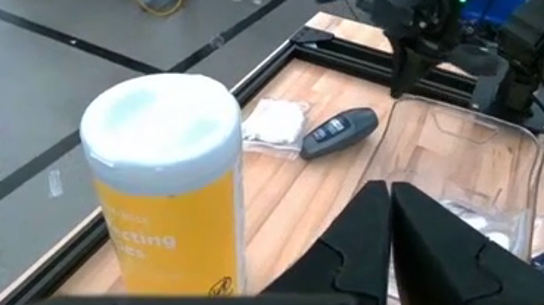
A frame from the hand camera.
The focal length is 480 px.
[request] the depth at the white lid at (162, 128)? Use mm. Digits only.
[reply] 334
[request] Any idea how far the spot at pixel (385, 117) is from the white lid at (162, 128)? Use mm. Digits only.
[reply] 433
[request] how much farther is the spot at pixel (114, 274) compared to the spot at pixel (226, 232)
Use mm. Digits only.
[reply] 115
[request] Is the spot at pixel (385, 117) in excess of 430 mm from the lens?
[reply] yes
